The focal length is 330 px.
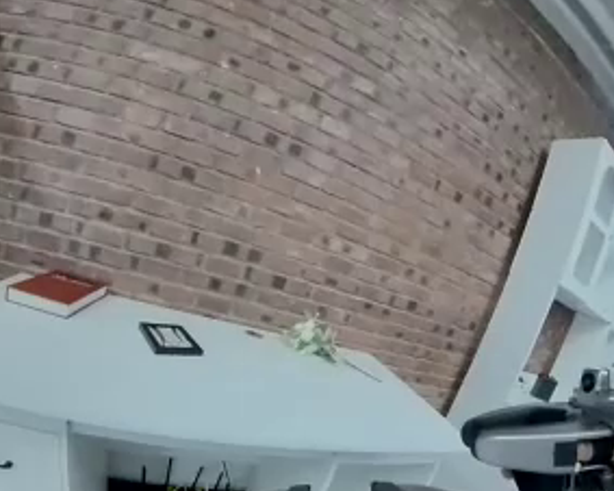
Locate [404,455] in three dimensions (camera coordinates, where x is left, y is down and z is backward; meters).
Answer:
(-0.202, 0.431, -0.570)

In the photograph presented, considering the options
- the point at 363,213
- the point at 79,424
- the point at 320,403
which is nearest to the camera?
the point at 79,424

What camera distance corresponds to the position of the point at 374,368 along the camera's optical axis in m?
1.02

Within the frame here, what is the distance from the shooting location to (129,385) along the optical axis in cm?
50.2

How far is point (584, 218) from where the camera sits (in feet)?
3.47

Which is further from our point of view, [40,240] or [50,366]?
[40,240]

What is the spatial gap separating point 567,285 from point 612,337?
0.75 m

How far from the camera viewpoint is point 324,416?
613 mm

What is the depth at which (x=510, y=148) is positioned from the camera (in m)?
1.30

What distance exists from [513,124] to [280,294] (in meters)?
1.24

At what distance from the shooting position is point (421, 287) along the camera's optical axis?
1.24 meters

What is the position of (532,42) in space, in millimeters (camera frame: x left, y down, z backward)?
(-1028, -1021, -1292)

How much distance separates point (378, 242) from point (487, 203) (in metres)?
0.55

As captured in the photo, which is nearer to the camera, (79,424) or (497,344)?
(79,424)

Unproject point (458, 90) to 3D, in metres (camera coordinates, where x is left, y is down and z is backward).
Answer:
(-0.576, -0.630, -1.195)

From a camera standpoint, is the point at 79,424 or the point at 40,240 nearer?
the point at 79,424

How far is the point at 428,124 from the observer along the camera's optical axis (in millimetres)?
1174

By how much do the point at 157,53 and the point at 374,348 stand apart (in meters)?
1.23

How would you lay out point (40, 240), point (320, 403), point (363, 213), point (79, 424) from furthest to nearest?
point (363, 213), point (40, 240), point (320, 403), point (79, 424)

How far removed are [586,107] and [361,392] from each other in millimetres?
1954

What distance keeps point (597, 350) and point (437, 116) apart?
1447mm

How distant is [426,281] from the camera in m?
1.24

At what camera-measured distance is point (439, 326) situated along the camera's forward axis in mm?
1292
